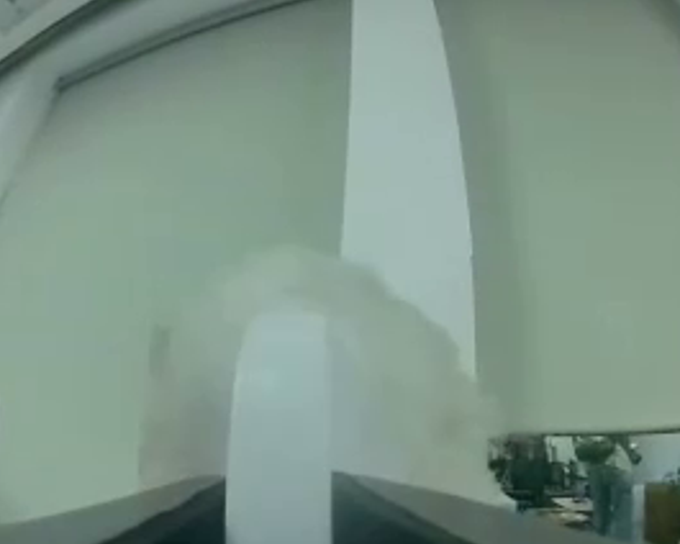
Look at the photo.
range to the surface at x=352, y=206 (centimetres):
70
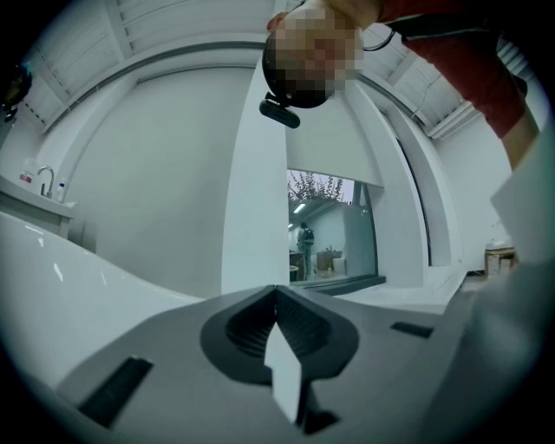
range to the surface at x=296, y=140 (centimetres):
74
